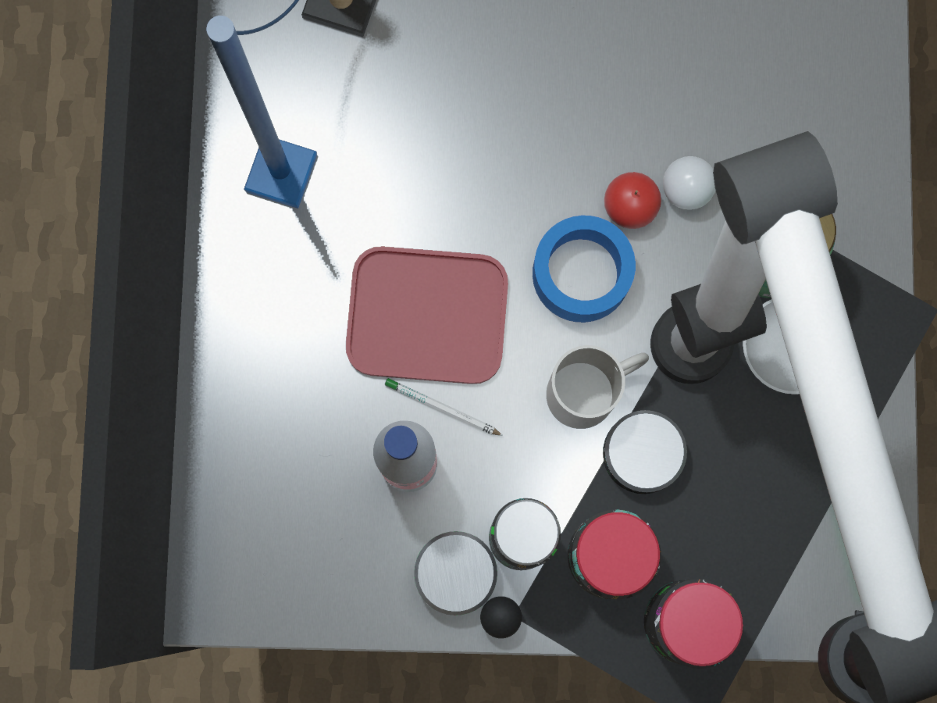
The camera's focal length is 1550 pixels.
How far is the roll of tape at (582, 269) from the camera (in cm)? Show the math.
Physical size ≈ 11.2 cm
Edges: (563, 318), (603, 218)
Apparent size = √((603 - 563)² + (318 - 218)²) = 108 px
Depth = focal length · physical size / apparent size = 1550 · 11.2 / 108 = 160.7 cm
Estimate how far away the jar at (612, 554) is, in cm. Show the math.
Physical size ≈ 9.2 cm
Edges: (568, 554), (660, 554)
Apparent size = 660 - 568 = 92 px
Depth = focal length · physical size / apparent size = 1550 · 9.2 / 92 = 155.0 cm
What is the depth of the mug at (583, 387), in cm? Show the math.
Physical size ≈ 9.1 cm
Edges: (559, 421), (609, 352)
Apparent size = √((609 - 559)² + (421 - 352)²) = 85 px
Depth = focal length · physical size / apparent size = 1550 · 9.1 / 85 = 165.9 cm
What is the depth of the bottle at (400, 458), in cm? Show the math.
Physical size ≈ 5.9 cm
Edges: (378, 469), (433, 442)
Apparent size = √((433 - 378)² + (469 - 442)²) = 61 px
Depth = focal length · physical size / apparent size = 1550 · 5.9 / 61 = 149.9 cm
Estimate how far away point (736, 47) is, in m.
1.705
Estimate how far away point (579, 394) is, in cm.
164.0
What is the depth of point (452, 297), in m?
1.656
